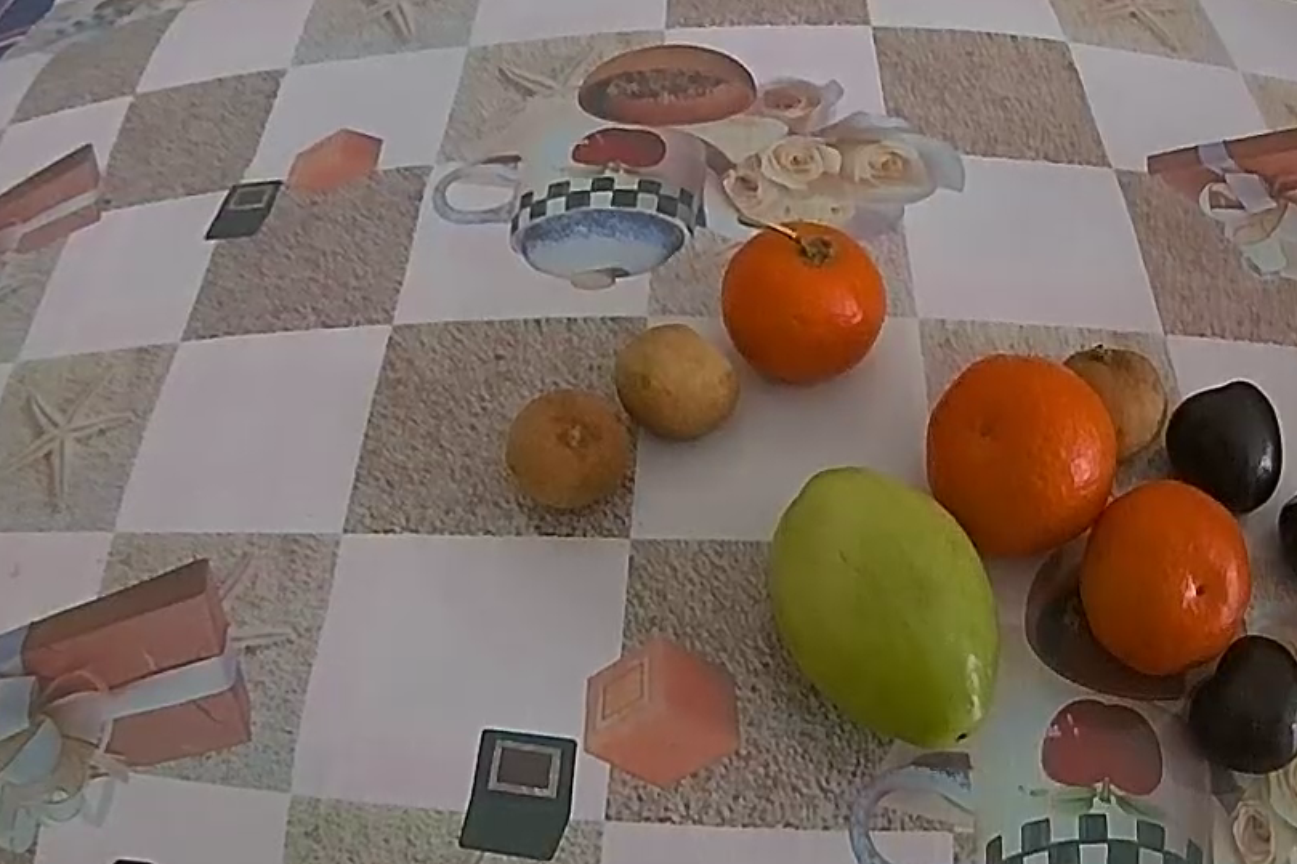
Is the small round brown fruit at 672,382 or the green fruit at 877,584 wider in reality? The green fruit.
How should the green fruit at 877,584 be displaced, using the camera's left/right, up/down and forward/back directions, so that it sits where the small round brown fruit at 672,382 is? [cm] 3.2 cm left; 4.2 cm up; 4.1 cm forward.
